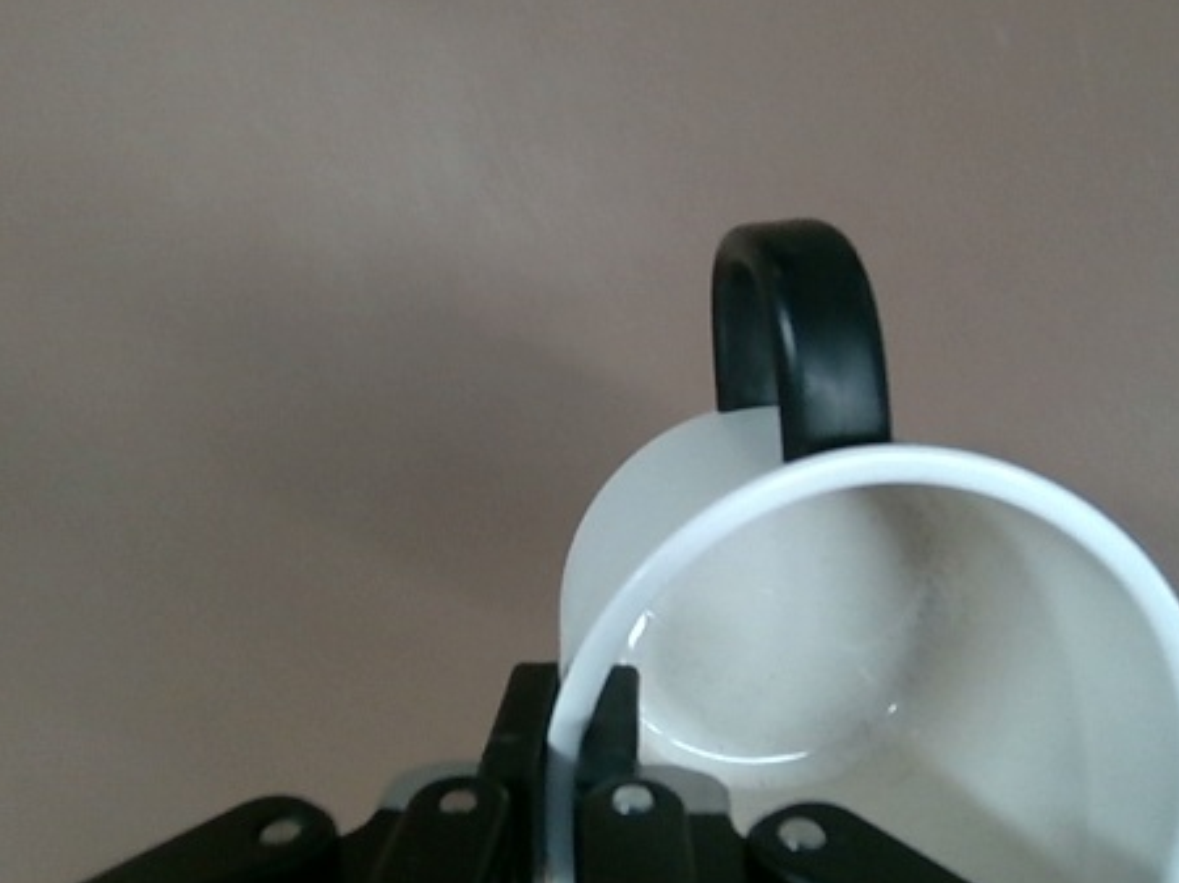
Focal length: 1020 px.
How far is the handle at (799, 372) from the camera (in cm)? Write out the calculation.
Real size: about 3.5 cm
Edges: (783, 220), (809, 455)
Size in pixels = sqrt((809 - 783)^2 + (455 - 220)^2) = 236 px
Depth = focal length * real size / size in pixels = 1020 * 3.5 / 236 = 15.1 cm
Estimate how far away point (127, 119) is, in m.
0.486
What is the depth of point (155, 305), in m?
0.480
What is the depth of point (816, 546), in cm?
20.8
